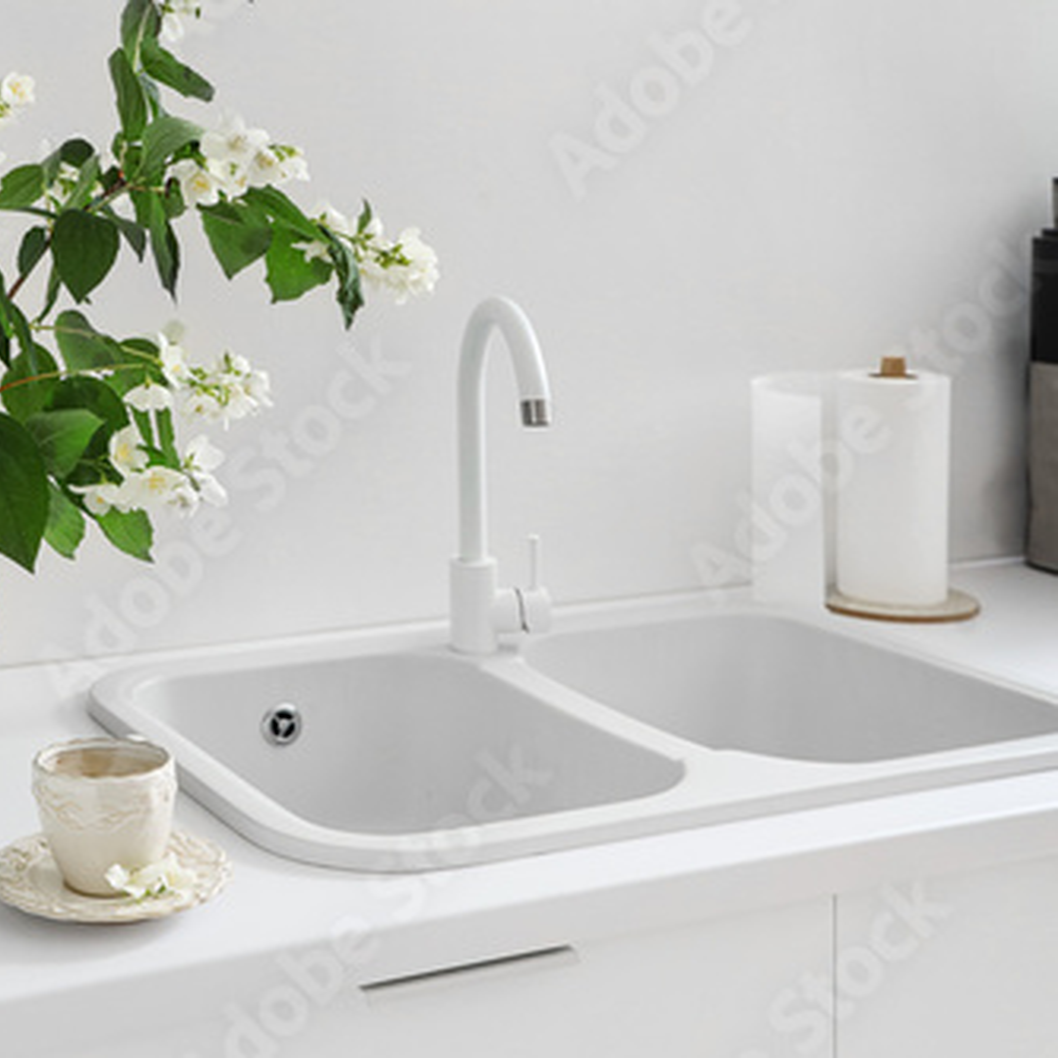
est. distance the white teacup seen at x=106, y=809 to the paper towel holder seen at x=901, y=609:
1.0 m
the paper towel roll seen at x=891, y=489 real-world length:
0.2 m
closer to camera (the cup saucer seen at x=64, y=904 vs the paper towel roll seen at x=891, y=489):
The cup saucer
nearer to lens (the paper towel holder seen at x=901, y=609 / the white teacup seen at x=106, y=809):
The white teacup
